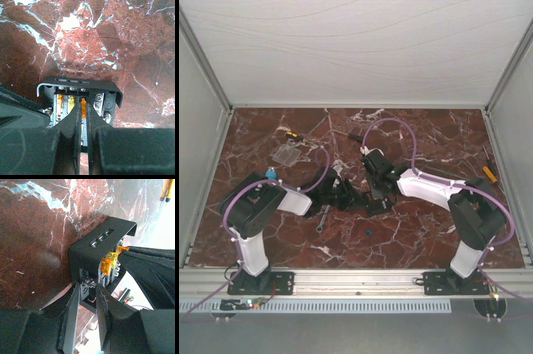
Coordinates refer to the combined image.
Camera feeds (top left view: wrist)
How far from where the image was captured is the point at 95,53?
164mm

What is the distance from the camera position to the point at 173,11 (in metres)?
0.151

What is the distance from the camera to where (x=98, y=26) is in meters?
0.154

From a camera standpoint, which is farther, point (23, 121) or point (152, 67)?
point (152, 67)

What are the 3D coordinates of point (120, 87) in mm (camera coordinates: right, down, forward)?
(41, 0, 177)

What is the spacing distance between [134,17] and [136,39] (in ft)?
0.074

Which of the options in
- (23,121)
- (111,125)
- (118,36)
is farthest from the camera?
(118,36)

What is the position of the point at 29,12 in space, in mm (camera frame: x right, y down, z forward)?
(-60, -79, 149)

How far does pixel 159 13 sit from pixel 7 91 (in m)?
0.178

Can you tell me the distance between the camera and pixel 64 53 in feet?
0.536

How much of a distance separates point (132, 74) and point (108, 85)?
39 millimetres

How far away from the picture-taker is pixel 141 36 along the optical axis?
15.8 cm

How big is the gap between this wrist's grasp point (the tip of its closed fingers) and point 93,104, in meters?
0.016

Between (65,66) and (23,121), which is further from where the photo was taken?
(65,66)

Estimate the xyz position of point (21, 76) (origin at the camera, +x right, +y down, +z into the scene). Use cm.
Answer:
(-7.9, -1.3, 17.1)

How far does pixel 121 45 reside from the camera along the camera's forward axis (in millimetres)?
161

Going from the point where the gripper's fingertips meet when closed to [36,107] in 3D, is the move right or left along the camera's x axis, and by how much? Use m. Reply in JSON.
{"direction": "left", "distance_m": 0.052}

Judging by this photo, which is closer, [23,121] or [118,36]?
[23,121]

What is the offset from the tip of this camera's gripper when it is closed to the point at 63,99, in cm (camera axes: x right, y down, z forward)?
(-1.9, -0.6, 0.6)

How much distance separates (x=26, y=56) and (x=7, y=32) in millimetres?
31

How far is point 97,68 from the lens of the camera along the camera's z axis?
0.169 m

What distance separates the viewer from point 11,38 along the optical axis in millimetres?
157

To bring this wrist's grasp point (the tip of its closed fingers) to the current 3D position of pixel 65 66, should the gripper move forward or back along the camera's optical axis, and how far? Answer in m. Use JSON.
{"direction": "forward", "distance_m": 0.019}

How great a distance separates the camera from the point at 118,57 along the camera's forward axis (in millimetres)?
165

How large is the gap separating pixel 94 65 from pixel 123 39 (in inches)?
1.69

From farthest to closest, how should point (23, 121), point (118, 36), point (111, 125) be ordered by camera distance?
point (118, 36), point (23, 121), point (111, 125)

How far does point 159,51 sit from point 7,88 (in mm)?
187
